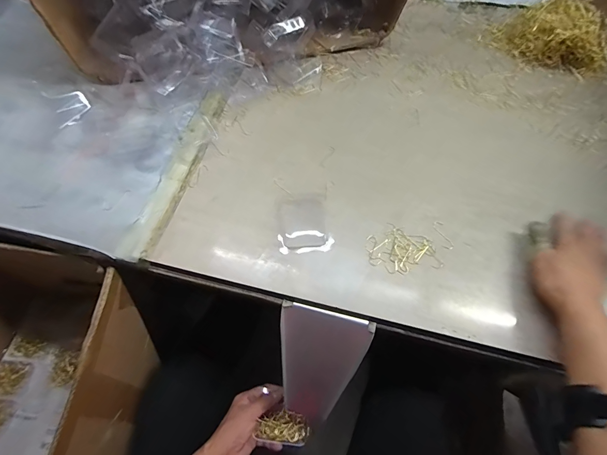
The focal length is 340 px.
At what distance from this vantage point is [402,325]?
0.41m

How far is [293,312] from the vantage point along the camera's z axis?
0.43m

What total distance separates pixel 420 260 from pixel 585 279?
0.595 ft

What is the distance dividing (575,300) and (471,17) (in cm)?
61.3

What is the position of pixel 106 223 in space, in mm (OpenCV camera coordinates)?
(-269, -5, 466)

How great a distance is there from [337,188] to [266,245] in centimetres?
13.7

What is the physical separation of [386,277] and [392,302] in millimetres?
33

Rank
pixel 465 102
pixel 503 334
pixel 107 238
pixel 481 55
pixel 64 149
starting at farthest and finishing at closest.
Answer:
pixel 481 55 > pixel 465 102 > pixel 64 149 > pixel 107 238 > pixel 503 334

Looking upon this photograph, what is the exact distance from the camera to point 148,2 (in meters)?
0.52

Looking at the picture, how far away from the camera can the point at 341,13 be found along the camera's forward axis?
2.168ft

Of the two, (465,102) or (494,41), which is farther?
(494,41)

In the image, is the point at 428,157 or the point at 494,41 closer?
the point at 428,157

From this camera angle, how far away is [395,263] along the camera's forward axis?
0.45 metres

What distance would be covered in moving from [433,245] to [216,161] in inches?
13.35

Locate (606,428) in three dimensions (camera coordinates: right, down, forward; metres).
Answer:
(0.263, 0.175, 0.296)

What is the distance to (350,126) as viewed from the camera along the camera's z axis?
1.849ft

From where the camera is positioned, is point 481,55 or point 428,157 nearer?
point 428,157

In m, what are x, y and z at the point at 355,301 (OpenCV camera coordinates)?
(0.065, 0.092, 0.423)

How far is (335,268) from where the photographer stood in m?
0.44

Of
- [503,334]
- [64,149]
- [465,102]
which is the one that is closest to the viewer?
[503,334]

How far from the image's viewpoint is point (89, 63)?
56.3 cm

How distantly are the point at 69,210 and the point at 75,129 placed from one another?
0.445ft

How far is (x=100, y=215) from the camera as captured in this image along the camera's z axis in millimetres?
471
